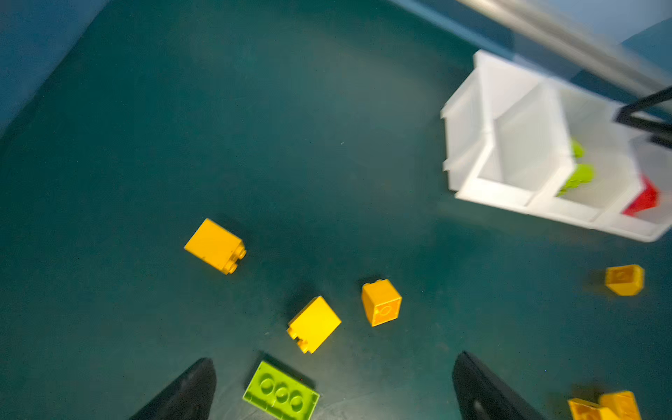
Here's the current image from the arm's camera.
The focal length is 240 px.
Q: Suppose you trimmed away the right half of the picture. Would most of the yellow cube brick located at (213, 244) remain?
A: Yes
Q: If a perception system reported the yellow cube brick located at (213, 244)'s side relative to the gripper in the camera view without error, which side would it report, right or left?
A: Left
